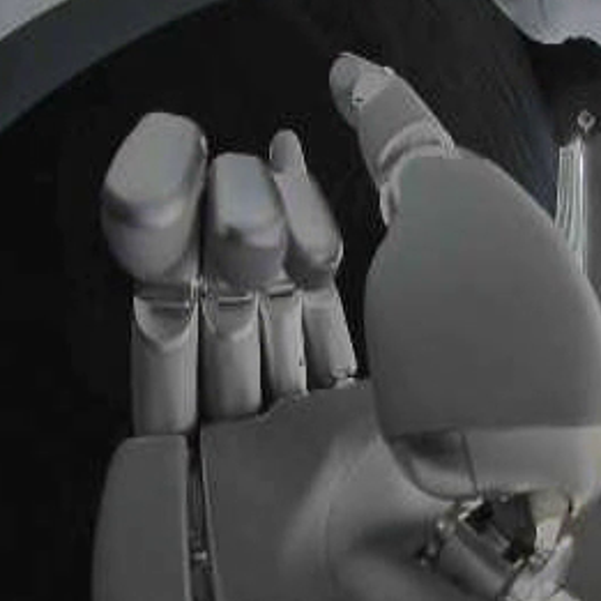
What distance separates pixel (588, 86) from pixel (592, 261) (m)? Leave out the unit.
1.31

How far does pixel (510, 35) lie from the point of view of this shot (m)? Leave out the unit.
1.56

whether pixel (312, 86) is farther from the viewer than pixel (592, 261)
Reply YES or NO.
NO.

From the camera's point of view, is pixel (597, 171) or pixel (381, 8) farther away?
pixel (597, 171)

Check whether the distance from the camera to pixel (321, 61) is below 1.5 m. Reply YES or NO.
YES.

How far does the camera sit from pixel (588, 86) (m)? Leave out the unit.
1.55

